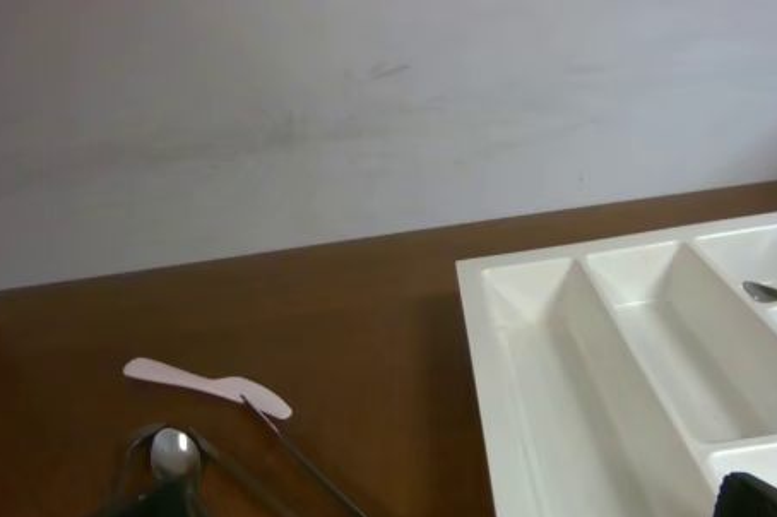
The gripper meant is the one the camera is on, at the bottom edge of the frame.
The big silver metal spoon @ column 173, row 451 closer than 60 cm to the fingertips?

Yes.

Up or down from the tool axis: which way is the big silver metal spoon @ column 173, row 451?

Down.

